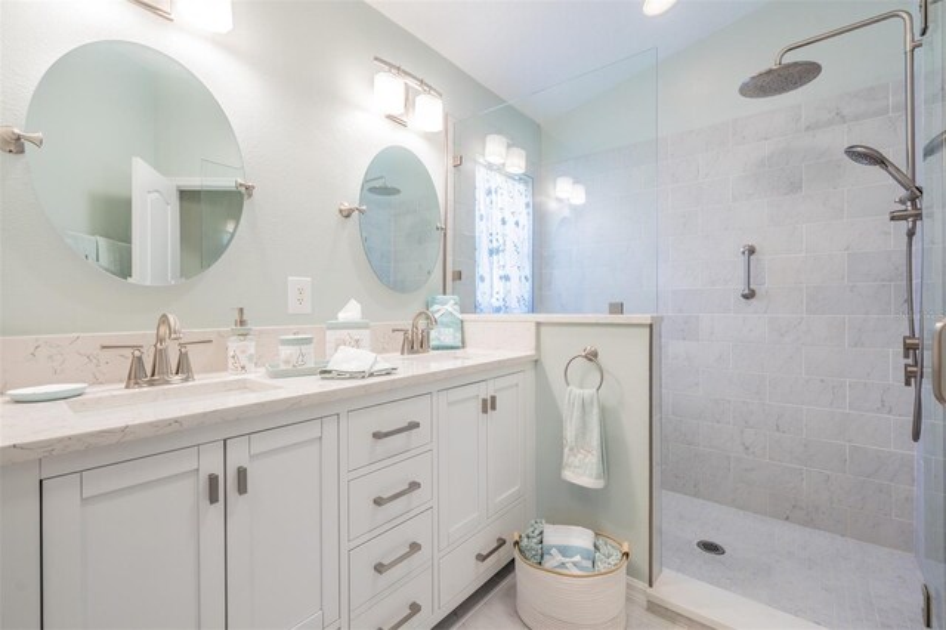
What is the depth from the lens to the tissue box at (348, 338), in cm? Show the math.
Opposite edges: (325, 338), (371, 338)
Real size parallel to the image plane ~ 16.5 cm
Size in pixels = 371 - 325 = 46 px
Focal length ~ 410 px
Distance from the camera = focal length * real size / size in pixels = 410 * 16.5 / 46 = 147.1 cm
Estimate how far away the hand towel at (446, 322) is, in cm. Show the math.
Opposite edges: (445, 295), (447, 350)
Real size parallel to the image plane ~ 27.7 cm
Size in pixels = sqrt((447 - 445)**2 + (350 - 295)**2) = 55 px
Distance from the camera = focal length * real size / size in pixels = 410 * 27.7 / 55 = 206.5 cm
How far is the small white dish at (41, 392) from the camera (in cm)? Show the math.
Opposite edges: (6, 397), (87, 388)
Real size parallel to the image plane ~ 18.5 cm
Size in pixels = sqrt((87 - 6)**2 + (397 - 388)**2) = 81 px
Distance from the camera = focal length * real size / size in pixels = 410 * 18.5 / 81 = 93.6 cm
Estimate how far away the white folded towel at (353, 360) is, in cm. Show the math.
Opposite edges: (320, 370), (397, 370)
Real size parallel to the image plane ~ 23.2 cm
Size in pixels = 397 - 320 = 77 px
Distance from the camera = focal length * real size / size in pixels = 410 * 23.2 / 77 = 123.5 cm
